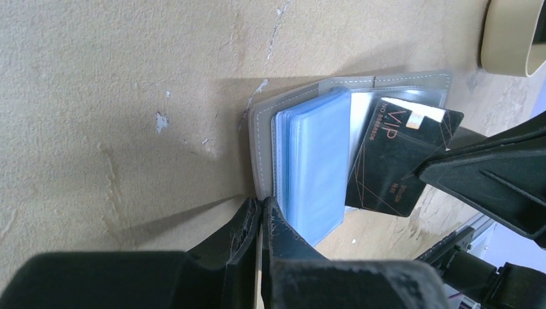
How far is the surface at (377, 174) to the surface at (422, 132), in centimeters?
Close to 3.9 centimetres.
The surface at (125, 203) and the surface at (286, 196): how much farther off is the second one, in centimeters?
Looks like 2.9 centimetres.
Depth estimate for the surface at (422, 132), please. I need it in centimeters.
Maybe 17.6 centimetres.
Between the surface at (338, 138) and the surface at (163, 162), what's closest to the camera?
It looks like the surface at (163, 162) is nearer.
